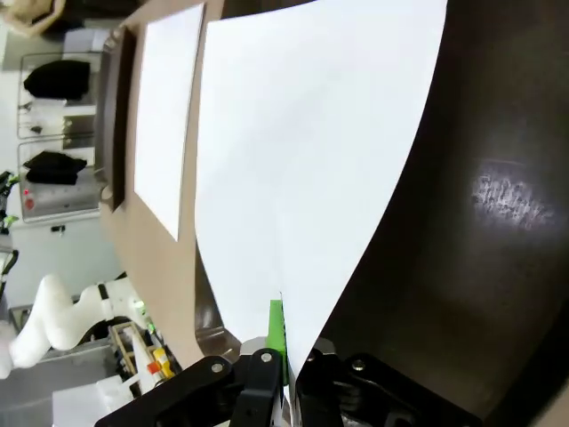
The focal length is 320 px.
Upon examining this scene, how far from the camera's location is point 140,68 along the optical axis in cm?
48.2

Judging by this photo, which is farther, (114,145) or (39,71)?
(39,71)

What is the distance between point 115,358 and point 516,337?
4.582 meters

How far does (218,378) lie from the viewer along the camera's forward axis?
9.0 centimetres

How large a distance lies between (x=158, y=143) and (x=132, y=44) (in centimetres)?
26.5

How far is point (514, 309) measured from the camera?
0.393ft

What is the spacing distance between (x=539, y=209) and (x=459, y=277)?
2.09 inches

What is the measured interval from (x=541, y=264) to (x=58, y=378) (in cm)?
446.6

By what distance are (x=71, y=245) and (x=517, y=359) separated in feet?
16.082

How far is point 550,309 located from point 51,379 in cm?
446.6

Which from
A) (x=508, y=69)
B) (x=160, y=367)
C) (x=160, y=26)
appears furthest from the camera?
(x=160, y=367)

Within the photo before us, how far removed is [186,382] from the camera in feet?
0.286

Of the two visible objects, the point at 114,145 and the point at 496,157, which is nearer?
the point at 496,157

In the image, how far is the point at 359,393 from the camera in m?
0.088

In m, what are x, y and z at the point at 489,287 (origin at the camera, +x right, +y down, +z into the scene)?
(0.097, 0.031, 0.130)

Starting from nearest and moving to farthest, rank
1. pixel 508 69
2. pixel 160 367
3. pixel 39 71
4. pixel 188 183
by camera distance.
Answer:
1. pixel 508 69
2. pixel 188 183
3. pixel 160 367
4. pixel 39 71

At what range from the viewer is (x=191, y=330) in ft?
1.387

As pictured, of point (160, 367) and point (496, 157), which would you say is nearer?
point (496, 157)

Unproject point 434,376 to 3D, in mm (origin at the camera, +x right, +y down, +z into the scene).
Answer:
(85, 89, 156)

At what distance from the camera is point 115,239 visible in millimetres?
780

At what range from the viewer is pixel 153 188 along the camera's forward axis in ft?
1.516

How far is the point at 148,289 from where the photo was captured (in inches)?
22.39

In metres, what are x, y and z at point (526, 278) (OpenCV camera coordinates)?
(0.109, 0.026, 0.115)
